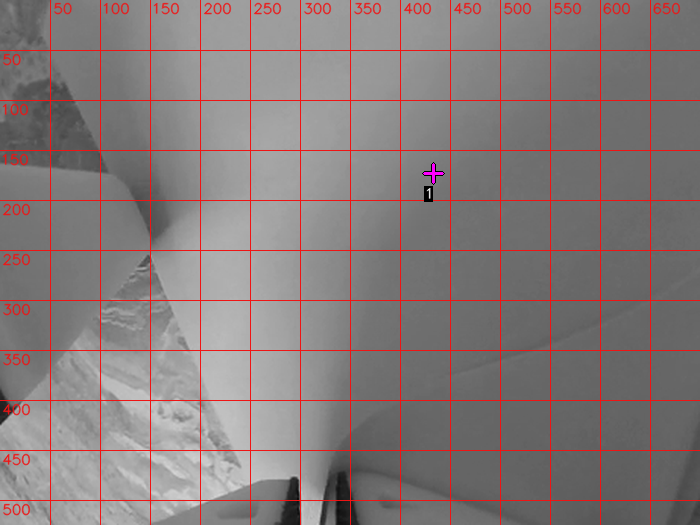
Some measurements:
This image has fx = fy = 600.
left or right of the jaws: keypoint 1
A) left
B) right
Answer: B
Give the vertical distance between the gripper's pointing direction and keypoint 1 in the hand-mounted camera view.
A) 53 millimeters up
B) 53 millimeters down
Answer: A
